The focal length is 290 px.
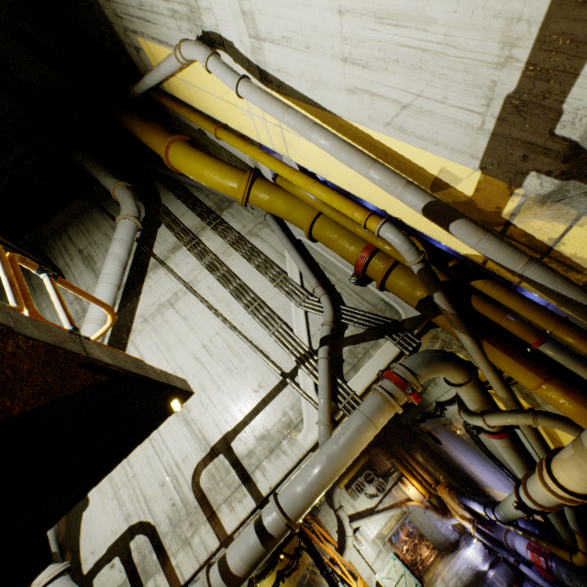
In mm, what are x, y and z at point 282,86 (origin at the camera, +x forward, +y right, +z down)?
(4527, -163, -3190)

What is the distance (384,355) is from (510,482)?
890 centimetres

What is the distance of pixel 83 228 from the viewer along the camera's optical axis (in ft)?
33.5

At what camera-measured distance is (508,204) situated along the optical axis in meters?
3.12

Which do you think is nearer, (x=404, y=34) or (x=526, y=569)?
(x=404, y=34)

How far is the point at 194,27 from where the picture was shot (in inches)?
204

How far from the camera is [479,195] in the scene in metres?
3.31

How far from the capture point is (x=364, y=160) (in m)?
3.62

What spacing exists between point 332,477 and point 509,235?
4.35 m

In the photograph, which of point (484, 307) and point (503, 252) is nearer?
point (503, 252)

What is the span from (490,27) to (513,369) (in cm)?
461

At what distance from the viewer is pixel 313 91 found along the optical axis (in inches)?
162

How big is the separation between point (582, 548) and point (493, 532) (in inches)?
343

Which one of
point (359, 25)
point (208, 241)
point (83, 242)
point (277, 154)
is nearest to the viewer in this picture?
point (359, 25)

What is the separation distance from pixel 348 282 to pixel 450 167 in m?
3.86

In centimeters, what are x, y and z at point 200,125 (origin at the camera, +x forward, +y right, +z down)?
(723, -229, -415)

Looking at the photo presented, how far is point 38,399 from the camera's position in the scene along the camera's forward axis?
1994 mm

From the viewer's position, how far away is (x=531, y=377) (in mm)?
4613

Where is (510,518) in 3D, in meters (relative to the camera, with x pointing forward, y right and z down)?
(8.30, 6.14, 6.37)

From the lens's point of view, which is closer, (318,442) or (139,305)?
(318,442)

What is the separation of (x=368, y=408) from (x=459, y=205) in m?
3.48

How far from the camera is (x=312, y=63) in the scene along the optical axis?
3.78 m

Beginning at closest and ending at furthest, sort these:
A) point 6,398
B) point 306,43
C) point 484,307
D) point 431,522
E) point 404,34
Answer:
point 6,398 < point 404,34 < point 306,43 < point 484,307 < point 431,522
